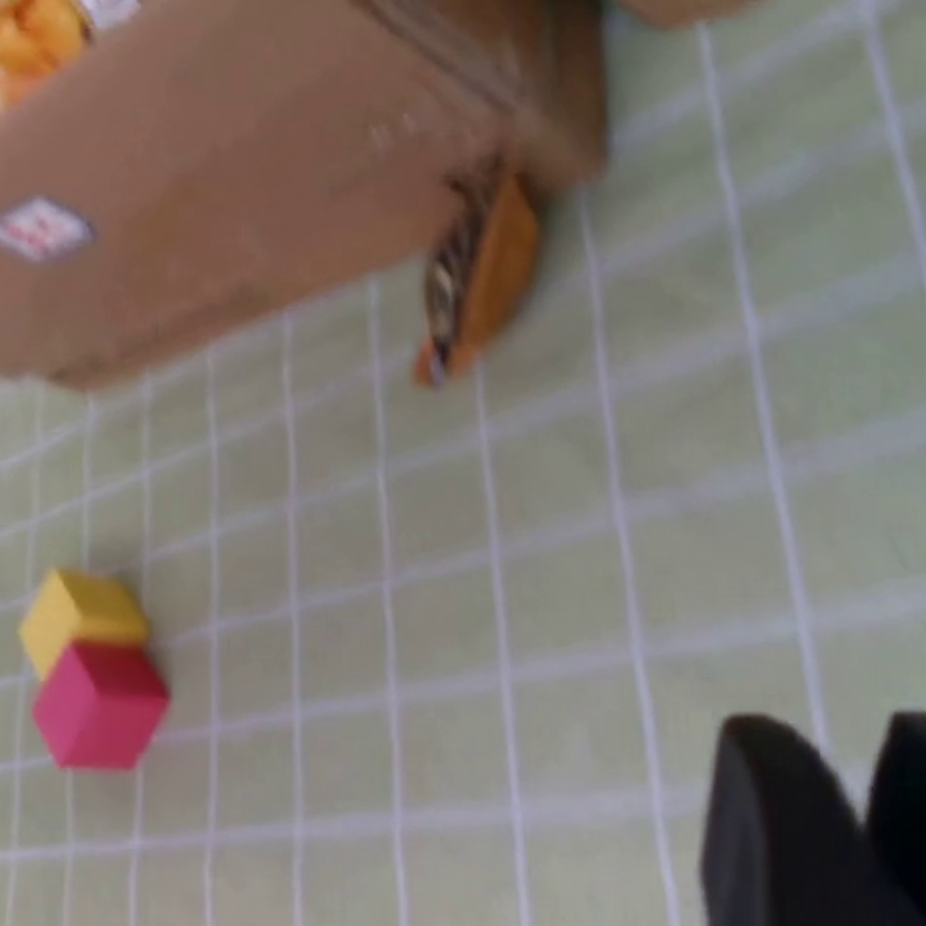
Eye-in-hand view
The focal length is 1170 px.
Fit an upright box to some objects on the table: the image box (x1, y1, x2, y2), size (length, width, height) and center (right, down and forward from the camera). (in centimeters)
1. brown wrapped snack: [415, 158, 540, 388], [7.4, 3.0, 3.6], [0.4, -5.7, 38.7] cm

